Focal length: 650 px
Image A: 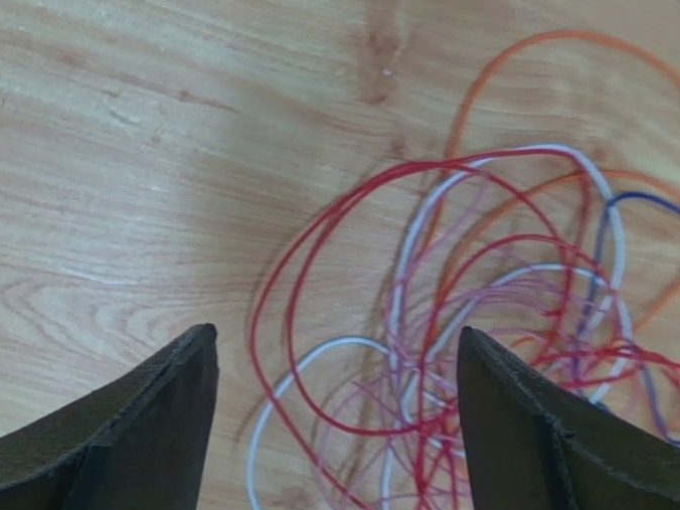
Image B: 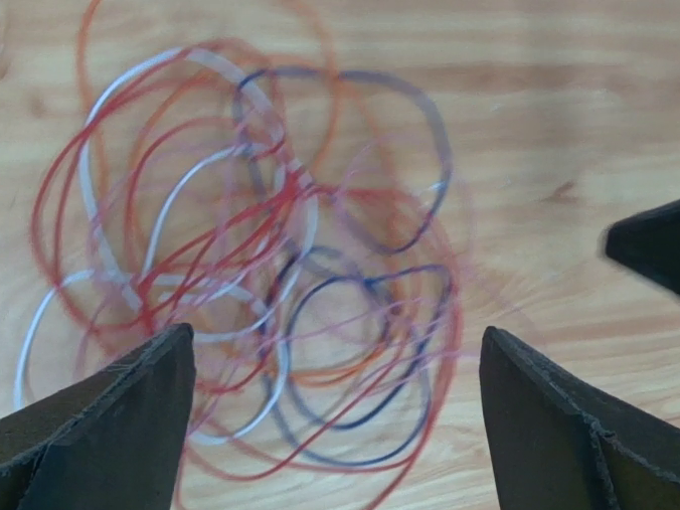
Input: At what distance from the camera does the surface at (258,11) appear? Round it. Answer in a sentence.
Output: I'd say 30 centimeters.
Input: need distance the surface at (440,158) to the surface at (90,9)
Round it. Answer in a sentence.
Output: My estimate is 17 centimeters.
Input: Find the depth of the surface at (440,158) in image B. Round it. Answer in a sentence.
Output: That's 33 centimeters.
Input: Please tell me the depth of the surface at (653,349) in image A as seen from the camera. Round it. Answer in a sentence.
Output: It's 27 centimeters away.
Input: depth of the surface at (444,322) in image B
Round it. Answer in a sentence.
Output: I'd say 33 centimeters.
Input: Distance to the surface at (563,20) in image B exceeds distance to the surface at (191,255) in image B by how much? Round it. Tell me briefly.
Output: Roughly 7 centimeters farther from the camera.
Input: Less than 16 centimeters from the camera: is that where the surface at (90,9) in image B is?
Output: No.
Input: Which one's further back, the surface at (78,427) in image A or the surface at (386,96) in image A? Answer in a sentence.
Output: The farther one is the surface at (386,96) in image A.
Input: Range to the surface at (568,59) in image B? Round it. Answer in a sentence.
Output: The camera is 36 centimeters from the surface at (568,59) in image B.
